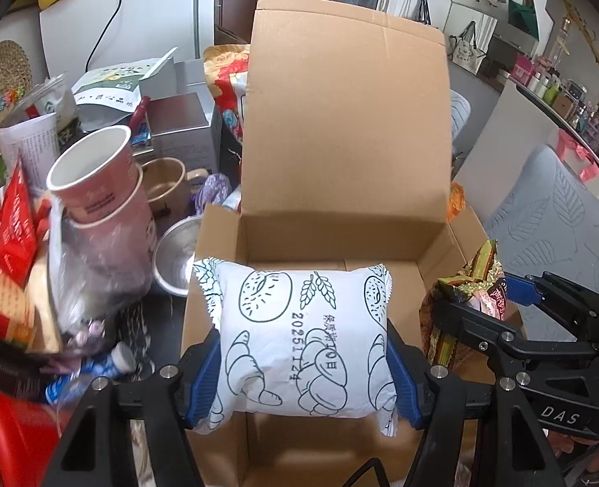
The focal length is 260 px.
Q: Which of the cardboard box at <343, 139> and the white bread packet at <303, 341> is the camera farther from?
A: The cardboard box.
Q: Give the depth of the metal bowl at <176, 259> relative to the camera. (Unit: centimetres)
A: Roughly 25.7 centimetres.
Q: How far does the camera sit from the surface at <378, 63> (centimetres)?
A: The camera is 20.7 centimetres from the surface at <378, 63>.
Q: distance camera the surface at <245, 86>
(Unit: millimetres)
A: 204 millimetres from the camera.
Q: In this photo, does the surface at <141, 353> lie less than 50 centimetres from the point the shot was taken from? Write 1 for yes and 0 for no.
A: 1
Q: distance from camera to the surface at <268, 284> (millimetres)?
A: Roughly 93 millimetres.
